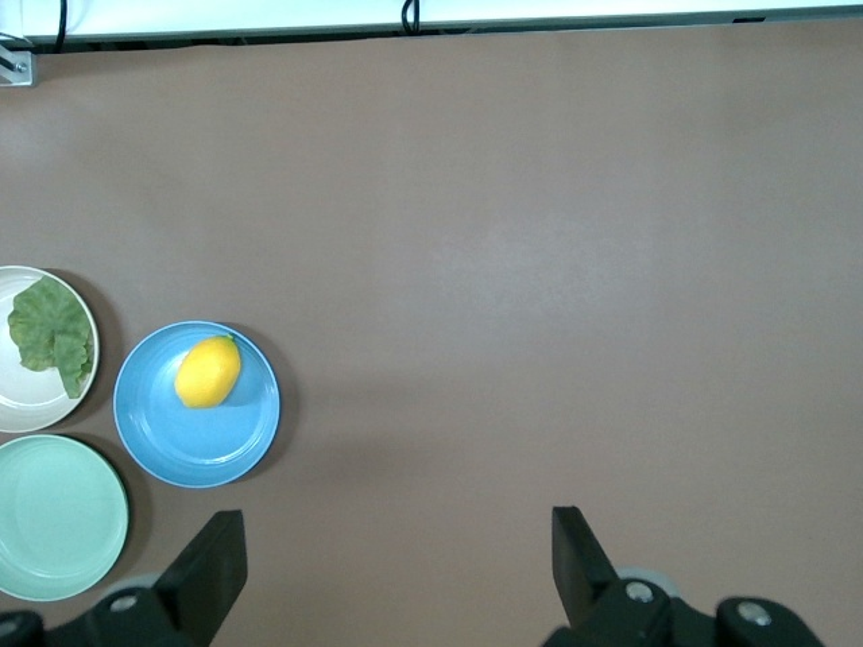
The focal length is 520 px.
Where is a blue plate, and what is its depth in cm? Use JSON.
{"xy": [190, 448], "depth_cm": 63.1}
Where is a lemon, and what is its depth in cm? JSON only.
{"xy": [208, 374], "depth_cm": 57.5}
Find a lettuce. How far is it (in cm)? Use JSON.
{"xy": [49, 324], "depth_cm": 62.8}
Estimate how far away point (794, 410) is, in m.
0.623
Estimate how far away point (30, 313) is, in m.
0.629
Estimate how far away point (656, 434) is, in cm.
62.7
